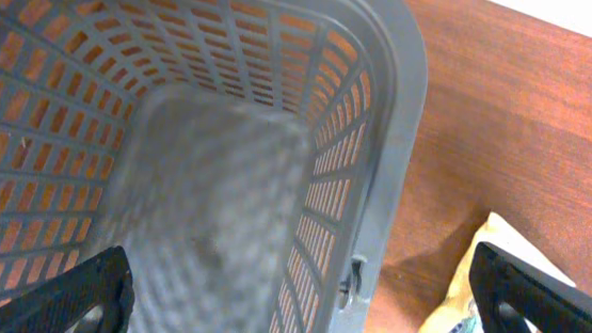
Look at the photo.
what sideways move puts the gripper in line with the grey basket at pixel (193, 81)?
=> 13.3 cm left.
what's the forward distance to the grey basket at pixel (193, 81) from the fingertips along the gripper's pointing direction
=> 33.8 cm.
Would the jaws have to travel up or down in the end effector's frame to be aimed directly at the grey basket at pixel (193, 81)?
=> Down.
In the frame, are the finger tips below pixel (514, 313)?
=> No.
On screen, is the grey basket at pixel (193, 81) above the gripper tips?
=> Yes.
